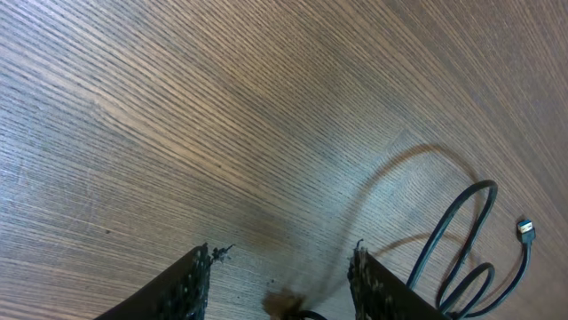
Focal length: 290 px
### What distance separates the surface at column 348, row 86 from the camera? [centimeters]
17.8 cm

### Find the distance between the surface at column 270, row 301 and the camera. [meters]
0.231 m

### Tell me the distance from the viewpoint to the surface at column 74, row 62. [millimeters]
130 mm

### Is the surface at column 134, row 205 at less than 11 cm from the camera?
no

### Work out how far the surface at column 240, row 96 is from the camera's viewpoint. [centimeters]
15.9 cm

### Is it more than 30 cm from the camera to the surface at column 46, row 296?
no

